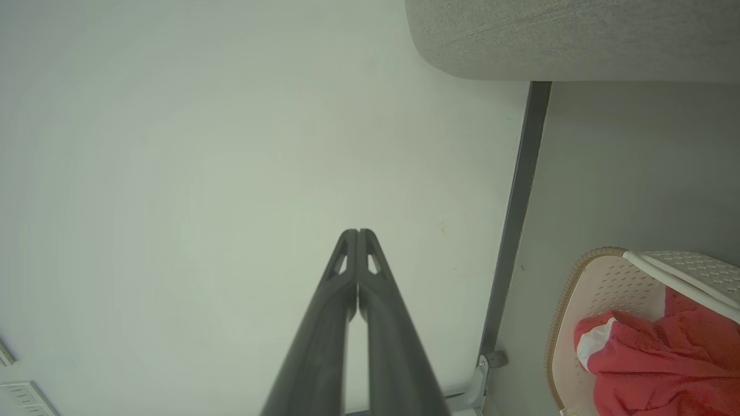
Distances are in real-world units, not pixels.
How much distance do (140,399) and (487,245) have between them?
1040mm

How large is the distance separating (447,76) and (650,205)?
0.391 meters

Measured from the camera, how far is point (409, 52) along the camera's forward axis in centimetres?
49.0

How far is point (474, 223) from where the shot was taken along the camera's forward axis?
2.232 ft

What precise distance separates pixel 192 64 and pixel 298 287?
485 mm

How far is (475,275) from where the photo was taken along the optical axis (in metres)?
0.754

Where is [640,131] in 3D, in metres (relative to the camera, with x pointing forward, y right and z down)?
(0.406, 0.404, -0.147)

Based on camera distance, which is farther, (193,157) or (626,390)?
(193,157)

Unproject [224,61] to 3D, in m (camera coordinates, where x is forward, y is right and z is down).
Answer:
(0.445, -0.243, -0.273)

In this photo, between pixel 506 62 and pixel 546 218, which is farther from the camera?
pixel 546 218

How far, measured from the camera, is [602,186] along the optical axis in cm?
48.1

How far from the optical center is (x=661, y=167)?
0.386 m

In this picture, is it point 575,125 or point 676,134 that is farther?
point 575,125

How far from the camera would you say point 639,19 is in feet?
0.438

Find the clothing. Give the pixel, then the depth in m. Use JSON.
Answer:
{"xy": [664, 358], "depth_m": 0.298}

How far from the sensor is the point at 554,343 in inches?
17.59

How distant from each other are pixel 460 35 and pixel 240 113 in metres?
0.381

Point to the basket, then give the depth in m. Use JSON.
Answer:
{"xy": [601, 282], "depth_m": 0.393}

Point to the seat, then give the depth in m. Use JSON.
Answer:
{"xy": [578, 34], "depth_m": 0.172}

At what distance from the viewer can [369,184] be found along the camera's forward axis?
0.593 meters
